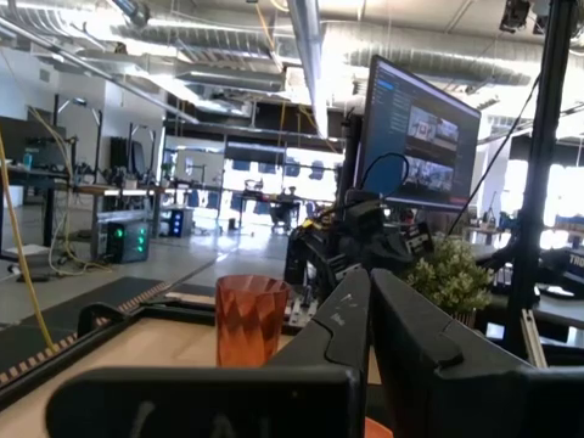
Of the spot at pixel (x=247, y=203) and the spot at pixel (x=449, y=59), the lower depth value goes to the spot at pixel (x=449, y=59).
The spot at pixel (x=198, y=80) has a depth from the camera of 16.4 feet.
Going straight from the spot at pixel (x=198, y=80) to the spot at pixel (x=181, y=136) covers 3.4 feet.
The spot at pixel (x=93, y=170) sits 14.0 feet from the camera.
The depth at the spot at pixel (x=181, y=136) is 19.0 feet.
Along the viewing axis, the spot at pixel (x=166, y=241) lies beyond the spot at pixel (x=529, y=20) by 7.4 feet.
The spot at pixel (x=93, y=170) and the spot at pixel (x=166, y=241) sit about 4.7 feet from each other.
